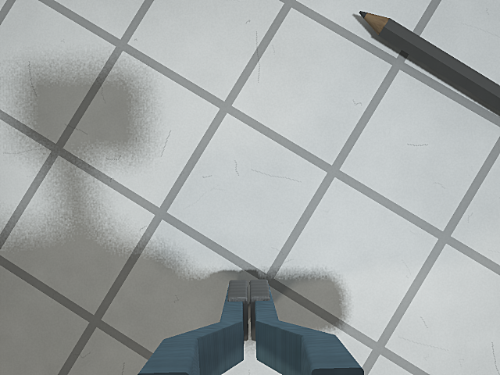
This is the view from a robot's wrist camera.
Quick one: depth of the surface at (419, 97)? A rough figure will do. The surface at (419, 97) sits about 16 centimetres away.
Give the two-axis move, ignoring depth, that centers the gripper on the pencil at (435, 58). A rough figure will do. Translate 8 centimetres to the right and 10 centimetres up.
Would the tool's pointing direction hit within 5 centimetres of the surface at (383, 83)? No.
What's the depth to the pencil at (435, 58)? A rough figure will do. Looks like 15 centimetres.
